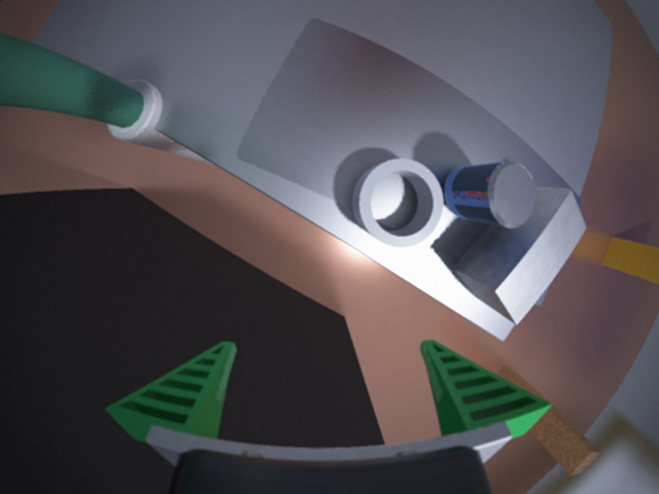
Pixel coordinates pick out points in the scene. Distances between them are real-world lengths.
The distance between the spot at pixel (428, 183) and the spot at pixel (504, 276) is 5.5 inches.
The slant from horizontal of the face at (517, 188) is 0°.
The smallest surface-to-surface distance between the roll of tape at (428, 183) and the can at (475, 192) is 1.0 inches.
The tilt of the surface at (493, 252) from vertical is 0°.
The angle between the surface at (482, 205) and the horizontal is 90°.
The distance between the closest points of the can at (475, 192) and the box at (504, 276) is 1.2 inches.
